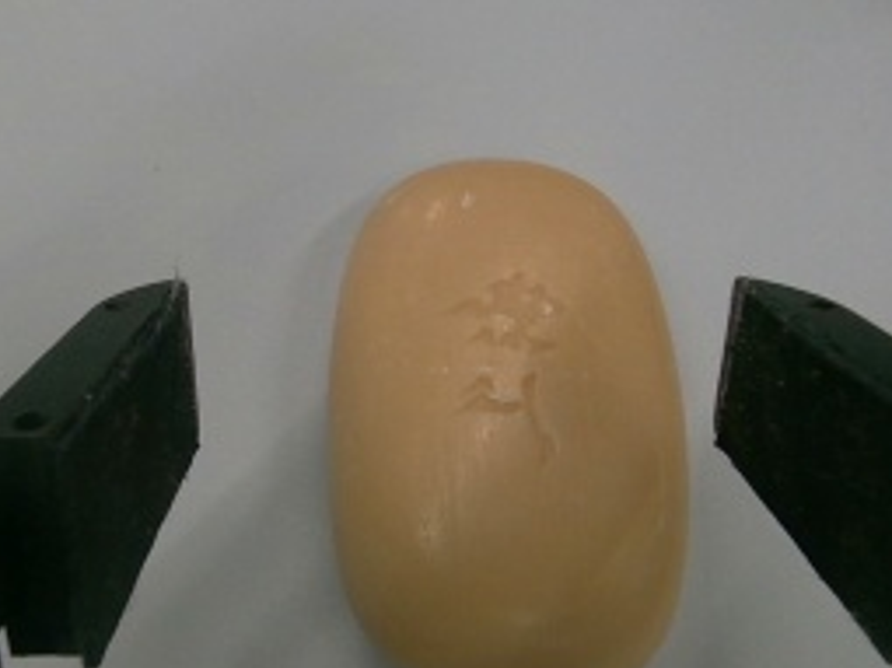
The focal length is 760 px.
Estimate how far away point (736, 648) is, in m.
0.123
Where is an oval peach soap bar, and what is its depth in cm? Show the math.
Location: (508, 449)
Edges: (334, 428), (680, 428)
Size in the image = 680 - 334 = 346 px
True size: about 5.4 cm
Distance = focal length * true size / size in the image = 760 * 5.4 / 346 = 11.9 cm
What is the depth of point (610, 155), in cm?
16.8
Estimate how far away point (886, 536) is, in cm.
7.2
